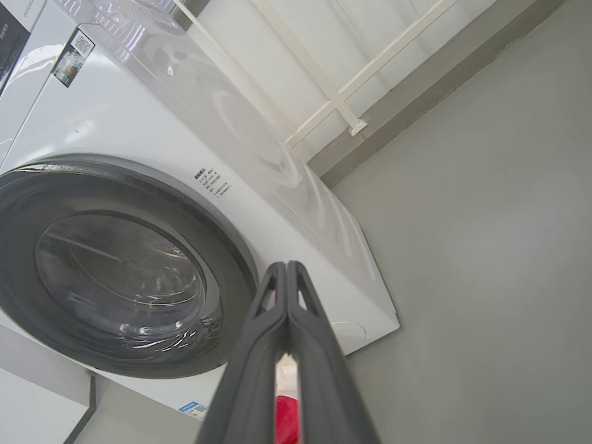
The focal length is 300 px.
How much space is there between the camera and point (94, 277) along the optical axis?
1.801 feet

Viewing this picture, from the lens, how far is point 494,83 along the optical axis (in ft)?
3.282

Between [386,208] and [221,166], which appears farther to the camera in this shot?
[386,208]

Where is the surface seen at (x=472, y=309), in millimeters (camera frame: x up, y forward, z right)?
(-162, 564, 322)

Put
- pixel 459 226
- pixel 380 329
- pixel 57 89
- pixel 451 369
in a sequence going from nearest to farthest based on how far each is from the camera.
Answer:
1. pixel 57 89
2. pixel 451 369
3. pixel 380 329
4. pixel 459 226

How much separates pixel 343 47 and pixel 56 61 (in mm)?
1172

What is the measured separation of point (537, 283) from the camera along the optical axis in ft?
1.693

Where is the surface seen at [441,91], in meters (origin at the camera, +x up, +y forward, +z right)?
(0.467, 1.151, 0.517)

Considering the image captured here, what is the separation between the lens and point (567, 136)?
671mm

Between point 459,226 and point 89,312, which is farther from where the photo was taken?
point 459,226

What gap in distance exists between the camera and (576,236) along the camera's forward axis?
521mm

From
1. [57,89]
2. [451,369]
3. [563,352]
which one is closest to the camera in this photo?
[57,89]

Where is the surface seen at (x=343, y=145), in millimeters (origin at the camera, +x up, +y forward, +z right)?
(322, 1319, 195)

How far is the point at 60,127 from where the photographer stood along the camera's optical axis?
0.388 m

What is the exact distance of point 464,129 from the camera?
37.62 inches

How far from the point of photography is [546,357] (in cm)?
43.6

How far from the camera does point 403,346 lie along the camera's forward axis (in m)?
0.607

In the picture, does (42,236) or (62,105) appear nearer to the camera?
(62,105)

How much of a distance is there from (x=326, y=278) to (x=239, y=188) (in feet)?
0.712

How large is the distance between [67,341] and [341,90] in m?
1.222

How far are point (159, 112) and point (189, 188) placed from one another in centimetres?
10.4

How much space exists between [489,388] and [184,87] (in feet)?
2.175

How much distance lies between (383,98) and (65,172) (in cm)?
129.7
